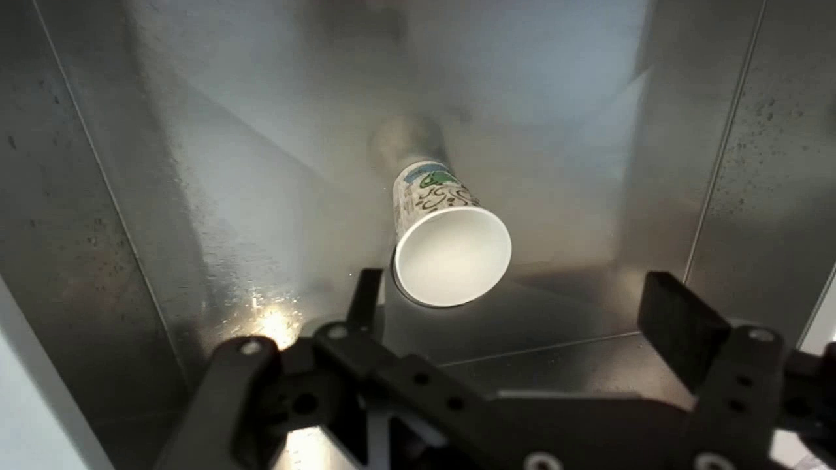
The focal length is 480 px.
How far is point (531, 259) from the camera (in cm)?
51.3
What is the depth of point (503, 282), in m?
0.522
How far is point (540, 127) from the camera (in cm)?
43.6
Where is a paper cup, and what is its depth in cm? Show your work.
Pixel: (451, 260)
Edge pixels: (452, 173), (452, 305)
Apparent size = 305 - 173 = 132 px
True size ≈ 10.7 cm
Distance = focal length * true size / apparent size = 480 * 10.7 / 132 = 38.9 cm
